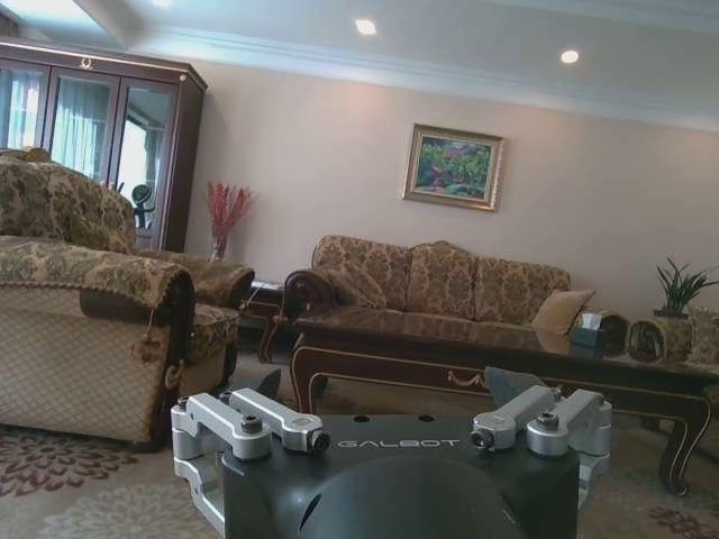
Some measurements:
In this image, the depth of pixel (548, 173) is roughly 3.76 m.
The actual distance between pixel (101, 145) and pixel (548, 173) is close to 3.59 m.
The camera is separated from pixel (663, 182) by 3.78 m.
